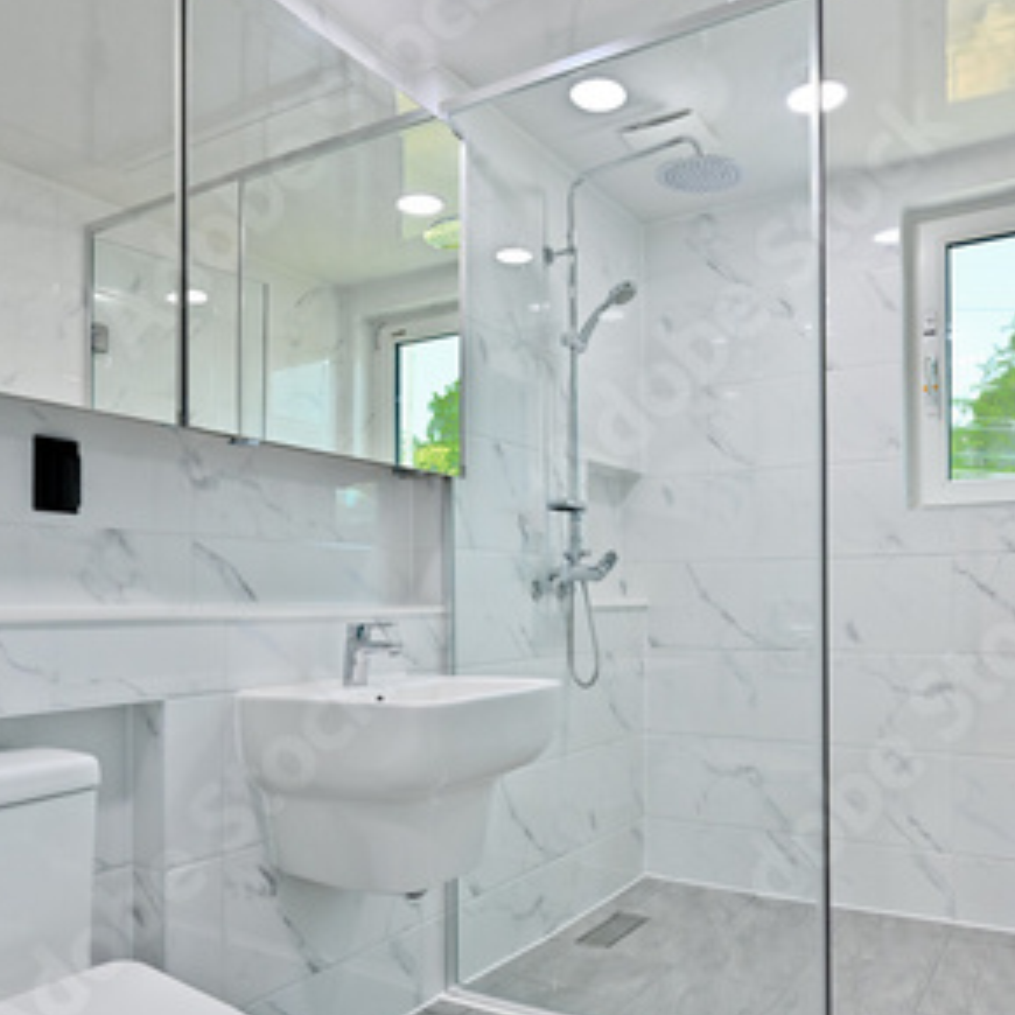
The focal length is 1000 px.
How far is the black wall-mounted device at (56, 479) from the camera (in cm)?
157.5
